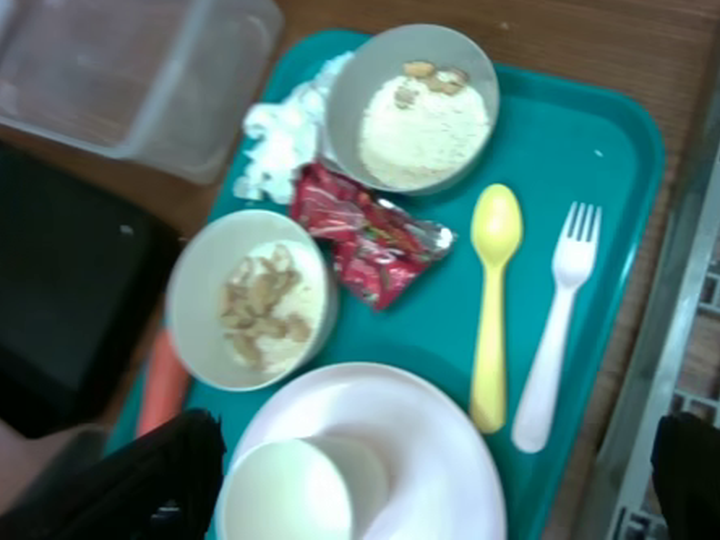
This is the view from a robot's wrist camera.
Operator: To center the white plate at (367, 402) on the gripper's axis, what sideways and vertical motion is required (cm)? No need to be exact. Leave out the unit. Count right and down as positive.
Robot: [-5, 17]
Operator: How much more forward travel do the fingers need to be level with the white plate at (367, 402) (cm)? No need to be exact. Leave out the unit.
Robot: 20
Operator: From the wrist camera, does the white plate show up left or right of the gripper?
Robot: left
